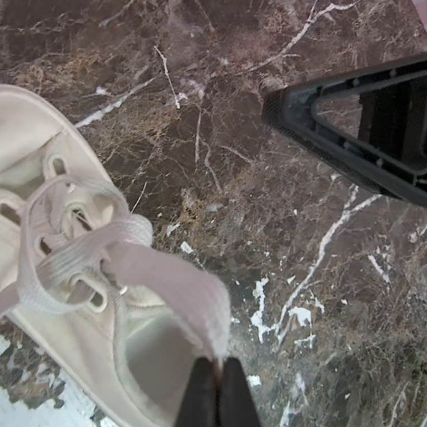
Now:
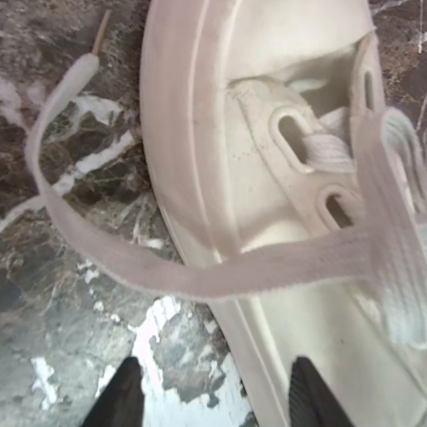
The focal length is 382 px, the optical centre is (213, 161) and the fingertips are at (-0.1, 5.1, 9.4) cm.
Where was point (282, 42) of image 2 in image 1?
out of view
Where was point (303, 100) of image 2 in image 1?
[10, 191]
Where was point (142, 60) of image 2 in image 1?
out of view
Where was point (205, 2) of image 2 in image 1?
out of view
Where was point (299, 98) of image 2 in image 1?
[6, 191]
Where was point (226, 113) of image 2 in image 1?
out of view
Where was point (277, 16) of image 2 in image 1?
out of view
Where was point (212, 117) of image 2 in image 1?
out of view
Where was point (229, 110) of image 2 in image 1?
out of view
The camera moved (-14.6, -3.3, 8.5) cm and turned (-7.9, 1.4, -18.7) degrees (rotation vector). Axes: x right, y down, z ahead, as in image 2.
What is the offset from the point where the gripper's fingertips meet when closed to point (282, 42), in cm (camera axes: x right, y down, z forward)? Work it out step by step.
In image 1: out of view, so can't triangulate
Depth: about 12.4 cm
Right of the camera: about 2.2 cm
Down from the camera: about -3.6 cm
From the fingertips = (right, down, depth) - fingertips = (2.2, -3.6, 12.4) - (-0.1, 5.1, 9.4) = (2.3, -8.7, 3.0) cm
If I closed now, would that point be between the fingertips? no
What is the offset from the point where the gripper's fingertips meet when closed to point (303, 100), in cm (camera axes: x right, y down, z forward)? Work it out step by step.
In image 1: (10, 191)
Lens distortion: small
Without the rotation = (10, 191) rotated by (7.9, -1.4, 18.7) degrees = (6, 69)
Disparity in x = 6 - 303 = -297 px
Pixels from centre = 6 - 213 = -207 px
Depth = (focal length * move right - pixels from centre * move ahead) / disparity = (382 * (-14.6) - (-207) * 8.5) / (-297) = (-5577.2 - (-1759.5)) / (-297) = -3817.7 / (-297) = 12.9 cm
Right of the camera: about 3.0 cm
Down from the camera: about -1.9 cm
From the fingertips = (right, down, depth) - fingertips = (3.0, -1.9, 12.9) - (-0.1, 5.1, 9.4) = (3.1, -7.0, 3.5) cm
If I closed now, would that point be between the fingertips? no
